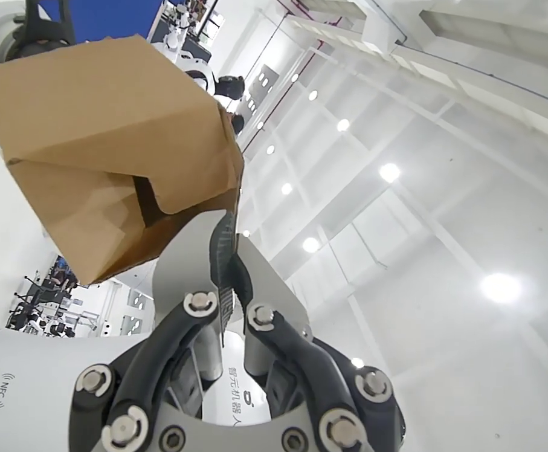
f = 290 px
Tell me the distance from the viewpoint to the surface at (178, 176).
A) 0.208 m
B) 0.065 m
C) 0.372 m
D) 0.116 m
D
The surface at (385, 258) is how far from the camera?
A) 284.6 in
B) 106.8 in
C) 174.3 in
C
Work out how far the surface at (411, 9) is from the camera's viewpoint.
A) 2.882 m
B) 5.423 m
B
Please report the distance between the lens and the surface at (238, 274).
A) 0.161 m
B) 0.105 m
B
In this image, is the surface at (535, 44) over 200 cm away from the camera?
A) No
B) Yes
B
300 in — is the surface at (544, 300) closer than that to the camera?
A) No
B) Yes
B
